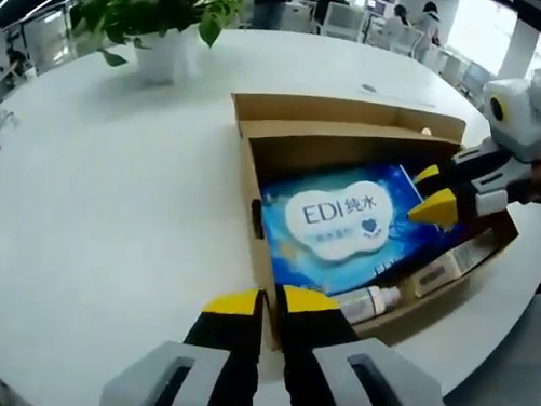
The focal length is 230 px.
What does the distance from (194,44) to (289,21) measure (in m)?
2.649

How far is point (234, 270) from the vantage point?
0.204 metres

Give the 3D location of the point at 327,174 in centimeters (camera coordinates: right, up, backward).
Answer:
(5.8, 2.8, -22.3)

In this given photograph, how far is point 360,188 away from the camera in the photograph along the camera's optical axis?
0.218 m

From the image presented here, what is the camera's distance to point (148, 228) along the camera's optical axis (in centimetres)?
21.9

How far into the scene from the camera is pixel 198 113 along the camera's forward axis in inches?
13.58

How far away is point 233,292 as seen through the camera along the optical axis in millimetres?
191

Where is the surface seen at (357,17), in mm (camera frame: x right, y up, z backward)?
(966, 2004, -1741)

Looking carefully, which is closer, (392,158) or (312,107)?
(392,158)

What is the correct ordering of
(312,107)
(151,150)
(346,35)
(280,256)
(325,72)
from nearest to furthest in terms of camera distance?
(280,256) < (151,150) < (312,107) < (325,72) < (346,35)

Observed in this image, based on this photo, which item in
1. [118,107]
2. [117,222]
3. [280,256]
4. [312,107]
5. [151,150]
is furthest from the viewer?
[118,107]

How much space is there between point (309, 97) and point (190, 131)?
7.35 inches

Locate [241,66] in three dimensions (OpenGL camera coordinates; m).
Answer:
(-0.072, 0.333, -0.484)

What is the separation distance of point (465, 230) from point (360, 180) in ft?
0.484

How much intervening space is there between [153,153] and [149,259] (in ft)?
0.512

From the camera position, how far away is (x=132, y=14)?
222 mm

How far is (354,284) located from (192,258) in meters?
0.149

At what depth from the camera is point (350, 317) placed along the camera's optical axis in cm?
15.5

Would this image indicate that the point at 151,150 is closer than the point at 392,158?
No

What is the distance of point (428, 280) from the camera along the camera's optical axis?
0.576 feet

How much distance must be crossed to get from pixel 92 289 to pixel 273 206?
0.209 m

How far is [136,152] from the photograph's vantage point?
28.2 cm

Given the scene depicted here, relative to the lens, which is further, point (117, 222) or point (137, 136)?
point (137, 136)
